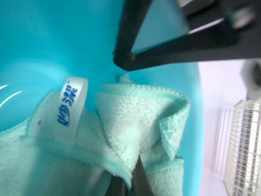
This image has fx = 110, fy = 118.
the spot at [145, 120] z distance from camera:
7 cm
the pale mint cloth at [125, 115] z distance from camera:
7 cm
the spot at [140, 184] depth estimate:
6 cm
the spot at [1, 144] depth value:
8 cm
